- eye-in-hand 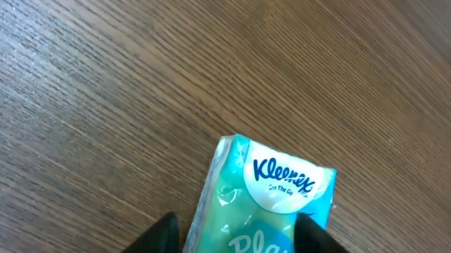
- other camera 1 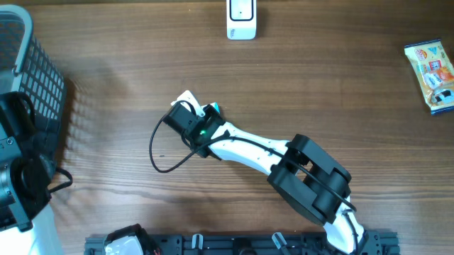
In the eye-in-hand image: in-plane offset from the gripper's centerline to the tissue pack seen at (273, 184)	1.4cm right, then 1.2cm up
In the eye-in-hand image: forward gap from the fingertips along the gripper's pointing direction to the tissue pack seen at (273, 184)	0.8cm
